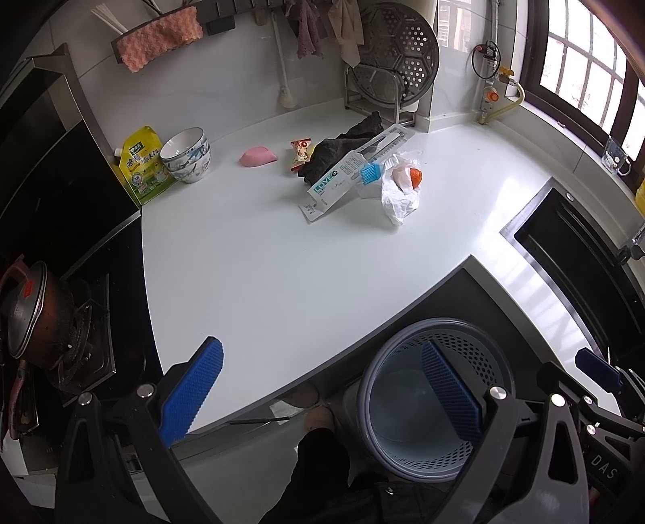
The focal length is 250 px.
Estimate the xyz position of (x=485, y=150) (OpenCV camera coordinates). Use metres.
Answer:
(0.448, -0.329, 0.509)

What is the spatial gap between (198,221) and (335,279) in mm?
292

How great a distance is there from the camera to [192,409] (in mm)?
75

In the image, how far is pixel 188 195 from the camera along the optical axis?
481mm

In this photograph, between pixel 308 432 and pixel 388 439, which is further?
pixel 308 432

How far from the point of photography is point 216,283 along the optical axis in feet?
1.139

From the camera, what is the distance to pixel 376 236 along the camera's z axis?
0.369 meters

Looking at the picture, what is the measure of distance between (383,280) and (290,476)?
979mm

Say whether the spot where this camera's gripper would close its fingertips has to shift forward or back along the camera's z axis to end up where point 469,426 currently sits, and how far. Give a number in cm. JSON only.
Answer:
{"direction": "back", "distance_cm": 7.1}

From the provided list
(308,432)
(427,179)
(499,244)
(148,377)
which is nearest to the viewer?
(148,377)

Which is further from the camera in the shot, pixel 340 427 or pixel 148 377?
pixel 340 427

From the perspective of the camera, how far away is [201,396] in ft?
0.274

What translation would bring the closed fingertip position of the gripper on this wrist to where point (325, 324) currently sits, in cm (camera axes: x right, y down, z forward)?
(0.4, 3.3, 17.1)

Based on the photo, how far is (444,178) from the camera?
44.1 cm

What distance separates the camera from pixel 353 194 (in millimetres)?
426

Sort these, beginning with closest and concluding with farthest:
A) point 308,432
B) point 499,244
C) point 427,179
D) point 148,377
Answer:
point 148,377, point 499,244, point 427,179, point 308,432

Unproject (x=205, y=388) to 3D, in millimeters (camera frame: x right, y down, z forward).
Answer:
(-49, 50, 88)

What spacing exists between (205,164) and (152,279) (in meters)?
0.286

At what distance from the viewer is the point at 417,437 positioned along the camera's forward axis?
0.453 meters

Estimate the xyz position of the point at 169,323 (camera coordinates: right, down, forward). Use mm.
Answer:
(-231, 81, 315)

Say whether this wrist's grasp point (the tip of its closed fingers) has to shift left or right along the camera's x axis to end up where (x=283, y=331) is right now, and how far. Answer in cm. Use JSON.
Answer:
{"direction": "left", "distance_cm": 4.8}

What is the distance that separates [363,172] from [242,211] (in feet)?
0.738

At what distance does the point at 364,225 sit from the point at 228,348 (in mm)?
271

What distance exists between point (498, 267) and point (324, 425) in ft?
2.614

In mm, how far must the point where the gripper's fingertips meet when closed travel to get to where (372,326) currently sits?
179

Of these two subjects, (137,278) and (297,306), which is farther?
(137,278)

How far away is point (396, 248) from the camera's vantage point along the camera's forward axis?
0.355 metres
